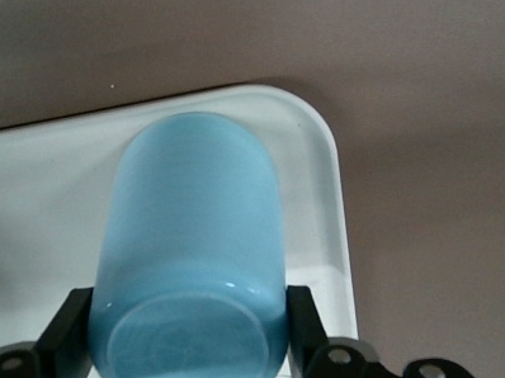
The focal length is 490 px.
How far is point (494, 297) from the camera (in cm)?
23.6
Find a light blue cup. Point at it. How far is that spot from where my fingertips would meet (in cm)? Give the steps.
Where the fingertips would meet: at (191, 309), depth ~ 16.4 cm
Light blue cup: at (188, 332), depth ~ 13.1 cm
Ahead = object depth - fingertip depth = 13.1 - 16.4 = -3.3 cm
Right of the fingertips ~ 0.1 cm
Down from the fingertips ~ -0.6 cm
Total distance = sqrt(ahead**2 + right**2 + down**2) = sqrt((-3.3)**2 + 0.1**2 + (-0.6)**2) = 3.4 cm
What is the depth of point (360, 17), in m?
0.19
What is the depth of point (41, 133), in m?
0.20
